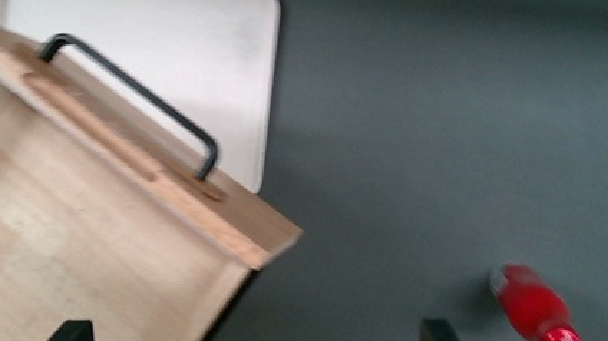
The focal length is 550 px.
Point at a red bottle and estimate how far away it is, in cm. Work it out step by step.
Position in the image: (535, 311)
Edges: (517, 332), (556, 293)
Size in pixels = √((556 − 517)² + (332 − 293)²) = 55 px
Physical size ≈ 5.1 cm
Depth = focal length × physical size / size in pixels = 550 × 5.1 / 55 = 51.0 cm
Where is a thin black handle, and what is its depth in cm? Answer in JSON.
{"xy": [60, 39], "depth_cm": 42.6}
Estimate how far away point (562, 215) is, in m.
0.606
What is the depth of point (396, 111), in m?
0.637
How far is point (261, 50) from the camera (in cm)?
66.6
